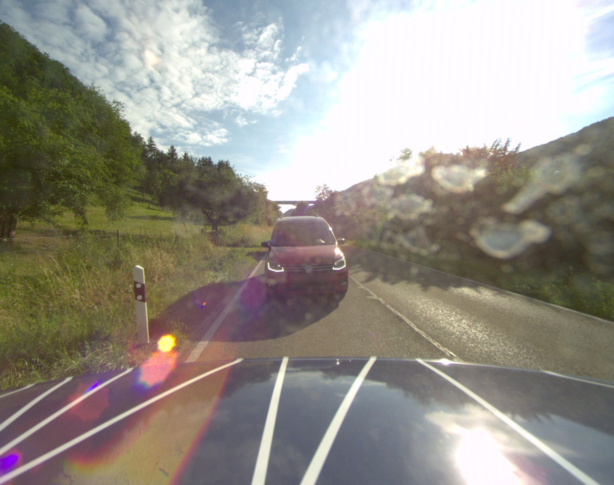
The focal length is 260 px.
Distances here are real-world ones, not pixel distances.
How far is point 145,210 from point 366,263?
3772 cm

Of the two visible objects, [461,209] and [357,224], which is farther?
[357,224]

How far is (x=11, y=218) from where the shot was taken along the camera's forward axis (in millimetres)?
7262

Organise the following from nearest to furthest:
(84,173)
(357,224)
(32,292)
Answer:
(32,292) → (84,173) → (357,224)

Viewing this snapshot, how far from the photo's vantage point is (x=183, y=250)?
33.4ft

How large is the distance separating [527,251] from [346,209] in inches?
1029

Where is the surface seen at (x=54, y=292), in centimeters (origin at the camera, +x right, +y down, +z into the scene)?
(-472, 94, 450)

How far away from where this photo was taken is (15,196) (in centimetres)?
712

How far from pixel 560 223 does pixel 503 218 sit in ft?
9.00

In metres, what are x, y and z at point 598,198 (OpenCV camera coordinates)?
(8.76, -1.34, 8.54)

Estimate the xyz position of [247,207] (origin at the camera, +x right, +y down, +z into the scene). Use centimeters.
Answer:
(-579, -340, 2444)

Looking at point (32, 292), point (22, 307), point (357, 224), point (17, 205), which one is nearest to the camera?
point (22, 307)

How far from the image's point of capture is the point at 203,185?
791 inches

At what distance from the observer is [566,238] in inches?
386

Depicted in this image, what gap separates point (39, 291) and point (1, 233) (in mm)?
6404

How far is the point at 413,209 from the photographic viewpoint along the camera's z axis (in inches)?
747

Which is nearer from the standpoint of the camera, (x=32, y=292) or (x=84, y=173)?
(x=32, y=292)

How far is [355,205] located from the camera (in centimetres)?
3574

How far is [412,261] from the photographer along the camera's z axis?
10953 mm

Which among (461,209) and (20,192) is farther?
(461,209)

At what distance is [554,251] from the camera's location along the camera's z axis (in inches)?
407

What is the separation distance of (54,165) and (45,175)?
1.38 ft

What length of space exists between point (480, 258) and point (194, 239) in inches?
562
